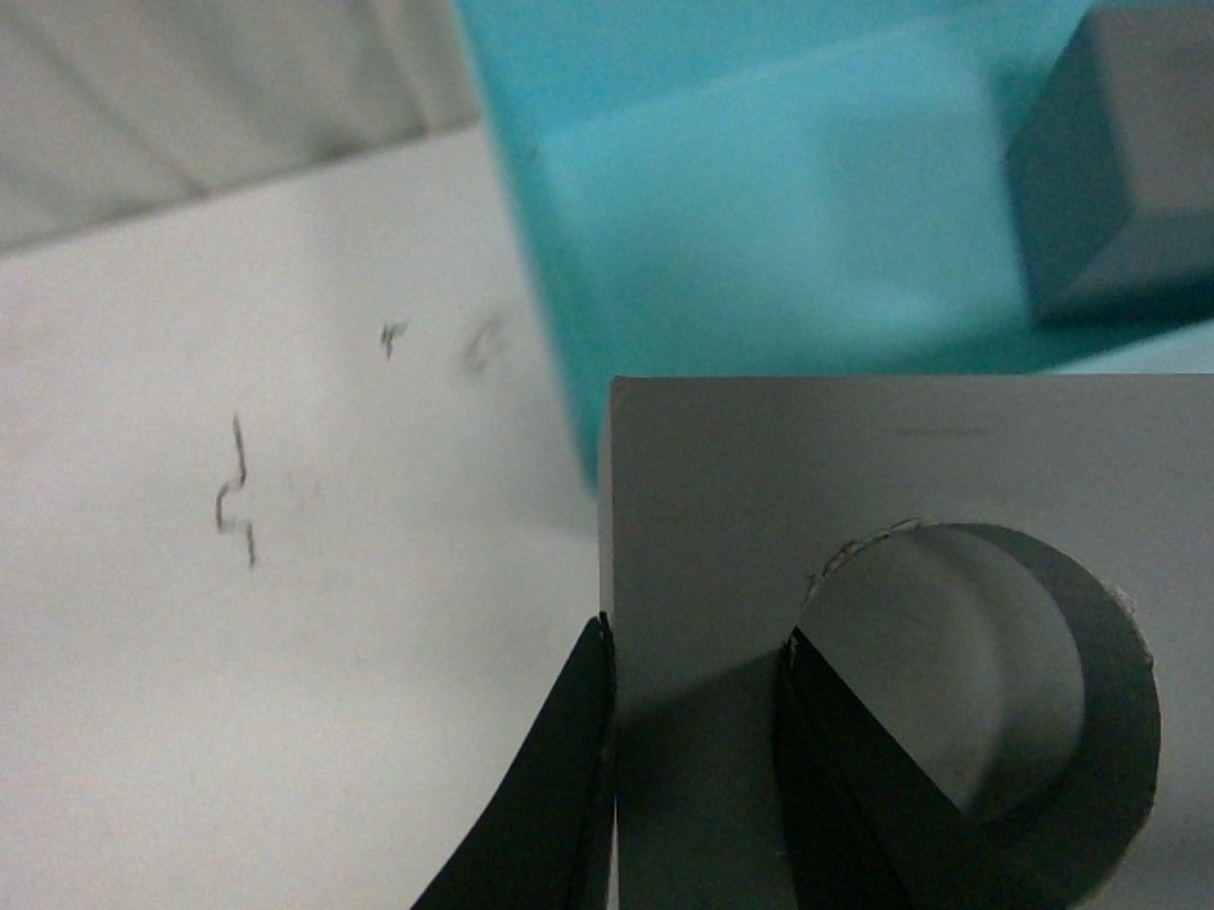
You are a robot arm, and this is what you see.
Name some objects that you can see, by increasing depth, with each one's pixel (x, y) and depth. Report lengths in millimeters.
white curtain: [110, 109]; 320 mm
blue tray: [695, 186]; 354 mm

